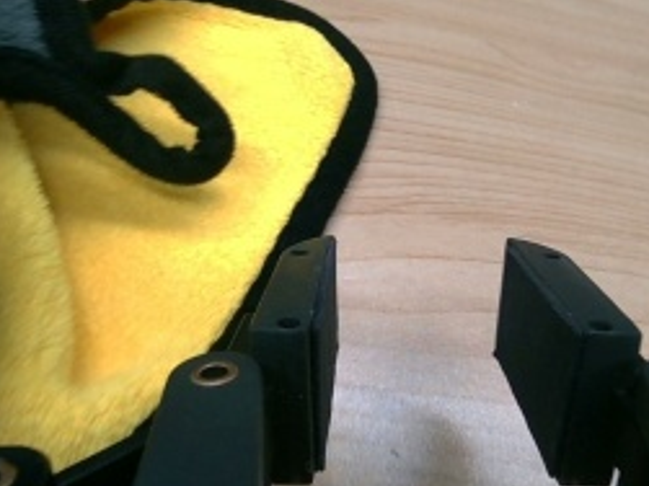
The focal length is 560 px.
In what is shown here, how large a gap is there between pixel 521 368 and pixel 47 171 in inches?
5.10

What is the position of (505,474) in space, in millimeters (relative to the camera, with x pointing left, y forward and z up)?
(-38, 112, -48)

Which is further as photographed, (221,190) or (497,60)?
(497,60)

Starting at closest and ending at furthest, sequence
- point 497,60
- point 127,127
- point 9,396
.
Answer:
1. point 9,396
2. point 127,127
3. point 497,60

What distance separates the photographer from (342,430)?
0.387 ft

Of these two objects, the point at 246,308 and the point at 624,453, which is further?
the point at 246,308

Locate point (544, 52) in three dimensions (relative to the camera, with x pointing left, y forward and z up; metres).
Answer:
(-0.085, 0.211, 0.073)

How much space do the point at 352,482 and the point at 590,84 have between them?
0.546 ft

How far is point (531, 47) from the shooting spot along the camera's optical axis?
21.3 centimetres

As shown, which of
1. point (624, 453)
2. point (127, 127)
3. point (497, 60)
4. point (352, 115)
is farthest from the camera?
point (497, 60)

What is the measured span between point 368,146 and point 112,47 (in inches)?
3.66

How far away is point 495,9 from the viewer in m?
0.23

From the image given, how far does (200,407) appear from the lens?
2.48 inches

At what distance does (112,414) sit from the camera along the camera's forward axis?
0.10m

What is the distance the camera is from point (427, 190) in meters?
0.16

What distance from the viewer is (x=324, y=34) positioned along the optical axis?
0.20 metres

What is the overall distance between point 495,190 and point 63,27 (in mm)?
117

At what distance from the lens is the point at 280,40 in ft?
0.65

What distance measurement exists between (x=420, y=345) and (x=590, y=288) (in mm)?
58

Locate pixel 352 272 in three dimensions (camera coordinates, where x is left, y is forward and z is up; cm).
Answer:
(-0.8, 14.4, -0.8)

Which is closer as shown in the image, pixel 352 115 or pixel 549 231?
pixel 549 231

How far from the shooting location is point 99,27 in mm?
201

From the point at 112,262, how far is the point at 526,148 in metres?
0.13
